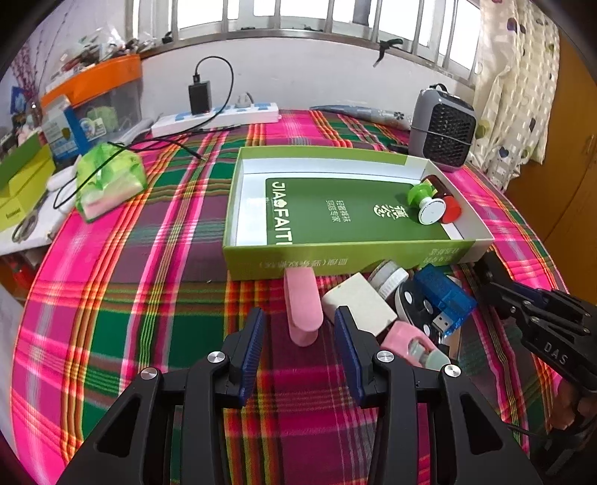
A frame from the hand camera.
Query: Which of the two, the surface at column 354, row 140 or the surface at column 180, row 327, is further from the camera?
Result: Farther: the surface at column 354, row 140
Query: How far is the surface at column 111, row 336 from where the picture was taken?
Result: 12 cm or so.
Query: How distant is the surface at column 256, row 445 from the surface at column 167, row 108?
Result: It's about 74 cm.
Query: From where this photo was taken, how far away is the surface at column 328, row 266?
Result: Its depth is about 15 cm.
Query: Tell me the distance from the viewpoint to the surface at column 229, row 350.
Result: Somewhere near 8 cm.
Query: How far off is the surface at column 167, row 108 from whoever took this picture?
Result: 49 cm or so.
Query: What's the distance to the surface at column 256, row 445 from the camera position?
Result: That's 9 cm.
Query: Between the surface at column 354, row 140 and the surface at column 328, row 266, what's the distance?
Result: It comes to 29 cm.
